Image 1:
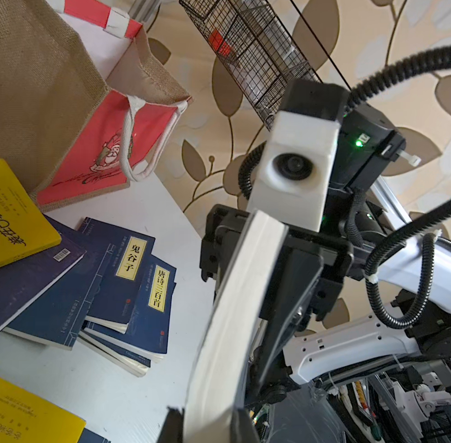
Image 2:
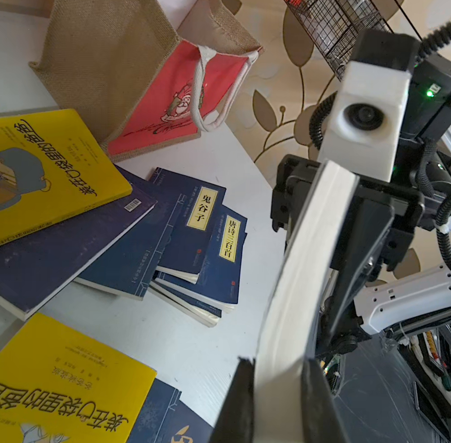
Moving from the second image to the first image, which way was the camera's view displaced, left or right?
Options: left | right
right

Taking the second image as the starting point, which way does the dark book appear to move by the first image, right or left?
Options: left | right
left

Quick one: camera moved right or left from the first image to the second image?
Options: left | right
left

